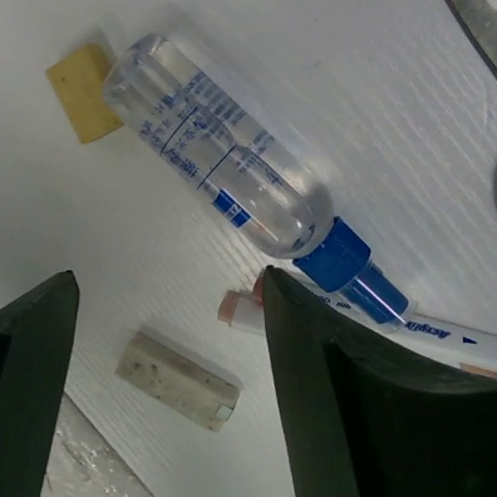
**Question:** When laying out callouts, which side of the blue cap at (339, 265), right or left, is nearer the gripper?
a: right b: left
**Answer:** b

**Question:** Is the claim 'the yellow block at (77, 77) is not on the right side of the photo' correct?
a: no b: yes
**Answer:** b

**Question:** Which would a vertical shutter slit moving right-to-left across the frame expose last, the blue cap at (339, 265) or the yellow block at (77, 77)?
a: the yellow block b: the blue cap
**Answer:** a

